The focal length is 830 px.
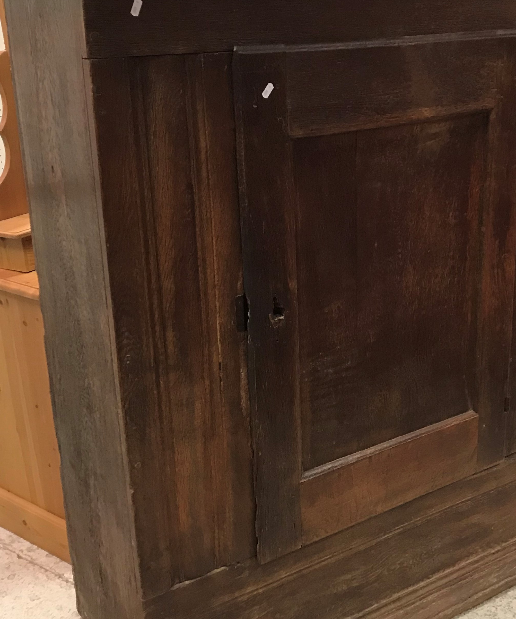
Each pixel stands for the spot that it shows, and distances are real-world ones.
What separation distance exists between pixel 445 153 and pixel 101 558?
0.91 meters

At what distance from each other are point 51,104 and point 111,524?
664 mm

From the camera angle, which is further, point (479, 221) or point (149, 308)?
point (479, 221)

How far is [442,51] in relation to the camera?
1293 mm

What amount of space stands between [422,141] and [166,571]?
2.60 feet

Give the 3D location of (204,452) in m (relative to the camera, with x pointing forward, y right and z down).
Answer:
(1.28, -0.08, 0.22)

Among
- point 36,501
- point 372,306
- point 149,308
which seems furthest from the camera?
point 36,501

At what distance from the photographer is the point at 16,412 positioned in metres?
1.89

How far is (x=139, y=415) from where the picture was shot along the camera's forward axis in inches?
47.3

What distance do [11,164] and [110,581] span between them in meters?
0.94

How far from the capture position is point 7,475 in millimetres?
1978

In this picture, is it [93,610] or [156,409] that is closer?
[156,409]

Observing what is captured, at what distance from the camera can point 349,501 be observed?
4.69 ft

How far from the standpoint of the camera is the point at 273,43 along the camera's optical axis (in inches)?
45.2

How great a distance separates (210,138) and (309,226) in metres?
0.22

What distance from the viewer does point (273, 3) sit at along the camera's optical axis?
1135 millimetres

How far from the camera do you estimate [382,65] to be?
1242 millimetres

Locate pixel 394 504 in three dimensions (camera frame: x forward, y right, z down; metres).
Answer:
(1.49, 0.25, 0.35)

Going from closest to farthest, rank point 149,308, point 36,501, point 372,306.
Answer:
point 149,308 < point 372,306 < point 36,501

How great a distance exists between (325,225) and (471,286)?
1.15ft

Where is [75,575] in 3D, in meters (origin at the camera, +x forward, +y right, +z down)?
(1.66, -0.36, 0.53)

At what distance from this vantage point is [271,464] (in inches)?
52.1

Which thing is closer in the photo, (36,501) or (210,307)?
(210,307)
